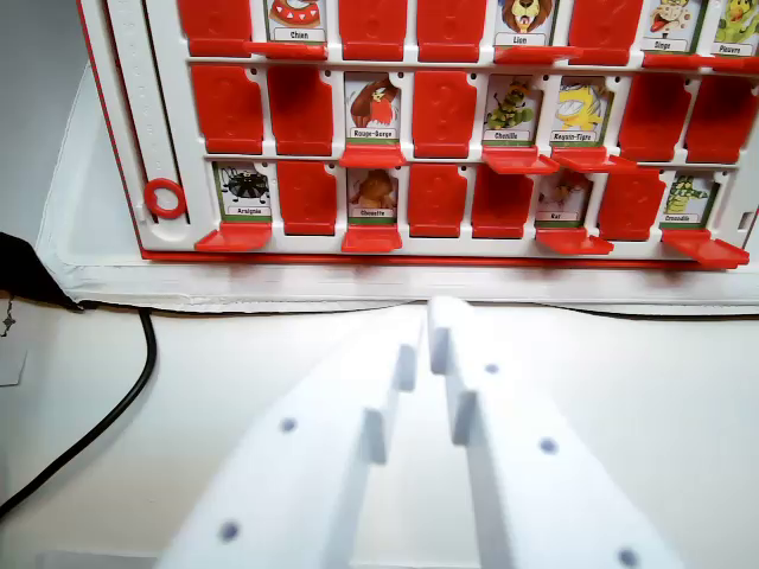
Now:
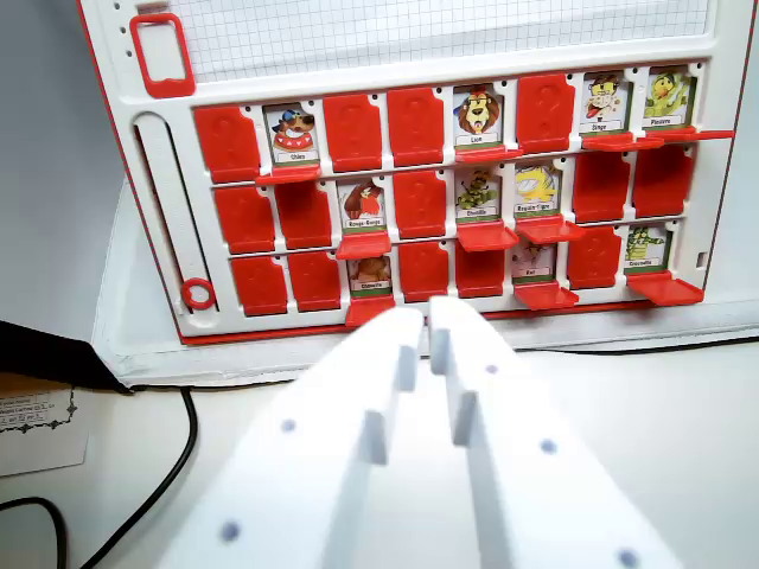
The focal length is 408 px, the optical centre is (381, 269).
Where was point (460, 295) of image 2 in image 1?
[474, 234]
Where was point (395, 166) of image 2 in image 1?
[419, 60]
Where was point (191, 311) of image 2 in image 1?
[156, 219]
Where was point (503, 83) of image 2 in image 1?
out of view
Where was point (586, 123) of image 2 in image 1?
[649, 38]
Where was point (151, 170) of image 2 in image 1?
[113, 28]
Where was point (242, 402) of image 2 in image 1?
[210, 332]
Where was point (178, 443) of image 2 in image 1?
[132, 372]
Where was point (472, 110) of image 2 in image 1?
[520, 1]
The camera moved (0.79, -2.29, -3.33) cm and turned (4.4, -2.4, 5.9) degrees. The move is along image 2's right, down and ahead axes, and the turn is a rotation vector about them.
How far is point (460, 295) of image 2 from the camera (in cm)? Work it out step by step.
In image 1: (474, 234)
Lens distortion: small
Without the rotation = (474, 234) rotated by (-4.4, 2.4, -5.9) degrees = (489, 255)
Parallax in y = 255 - 295 = -40 px
Pixels from centre = 255 - 269 = -14 px
Depth = (focal length * move down - pixels from centre * move ahead) / parallax = (408 * (-2.29) - (-14) * (-3.33)) / (-40) = (-934.32 - 46.62) / (-40) = -980.94 / (-40) = 24.5 cm
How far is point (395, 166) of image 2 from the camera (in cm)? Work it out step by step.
In image 1: (419, 60)
Lens distortion: small
Without the rotation = (419, 60) rotated by (-4.4, 2.4, -5.9) degrees = (415, 94)
Parallax in y = 94 - 166 = -72 px
Pixels from centre = 94 - 269 = -175 px
Depth = (focal length * move down - pixels from centre * move ahead) / parallax = (408 * (-2.29) - (-175) * (-3.33)) / (-72) = (-934.32 - 582.75) / (-72) = -1517.07 / (-72) = 21.1 cm
